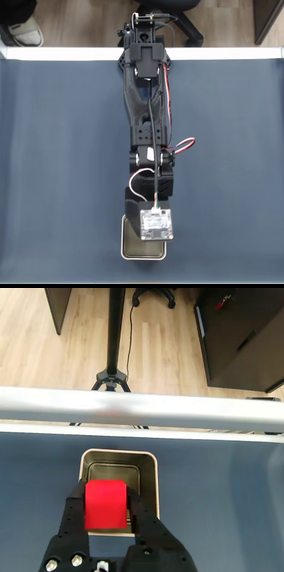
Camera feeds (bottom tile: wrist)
[request] What's the camera-distance offset of pixel (4,358) beyond pixel (207,509)? [centimetres] Number only.
[reply] 58.5
[request] Give me the depth of pixel (185,457). [centimetres] Number only.
[reply] 26.4
[request] Tell me how far into the scene pixel (22,374) sits, measured from the camera. [centimetres] Number only.
[reply] 83.0
[request] What depth would a depth sensor at the camera report for pixel (216,385)? [centimetres] Number only.
[reply] 106.7
